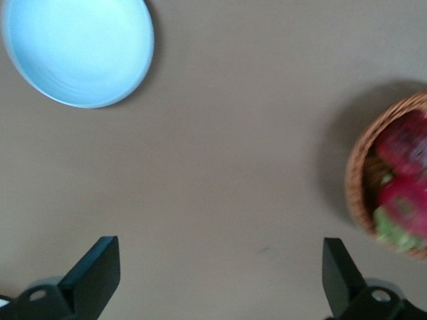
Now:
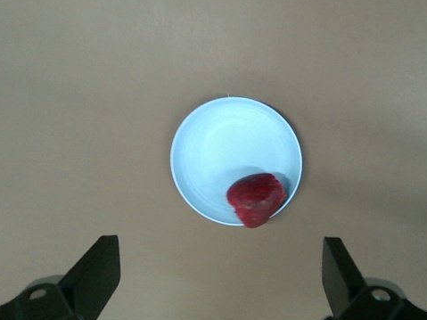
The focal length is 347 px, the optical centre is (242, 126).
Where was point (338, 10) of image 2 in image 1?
out of view
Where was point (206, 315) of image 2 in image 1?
[57, 209]
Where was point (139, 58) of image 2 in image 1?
out of view
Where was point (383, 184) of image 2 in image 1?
[243, 75]
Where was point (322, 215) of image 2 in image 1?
[179, 105]
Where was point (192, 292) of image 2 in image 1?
[42, 185]
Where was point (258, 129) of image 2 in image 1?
[109, 1]
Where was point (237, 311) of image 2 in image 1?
[90, 206]
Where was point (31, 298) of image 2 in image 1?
on the gripper
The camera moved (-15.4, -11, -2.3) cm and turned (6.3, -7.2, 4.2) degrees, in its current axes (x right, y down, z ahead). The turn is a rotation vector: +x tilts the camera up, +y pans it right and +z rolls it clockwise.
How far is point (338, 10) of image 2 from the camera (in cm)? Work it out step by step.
Match in image 1: out of view, so can't triangulate
Depth ≈ 49.3 cm
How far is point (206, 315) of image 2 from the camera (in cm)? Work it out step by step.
Match in image 1: (57, 209)
Lens distortion: small
Without the rotation = (57, 209) rotated by (-6.3, 7.2, -4.2) degrees = (112, 256)
Disparity in x = 112 − 206 = -94 px
Pixels from centre = 112 − 242 = -130 px
Depth = (focal length × move right − pixels from centre × move ahead) ÷ disparity = (347 × (-15.4) − (-130) × (-2.3)) ÷ (-94) = (-5343.8 − 299) ÷ (-94) = -5642.8 ÷ (-94) = 60.0 cm
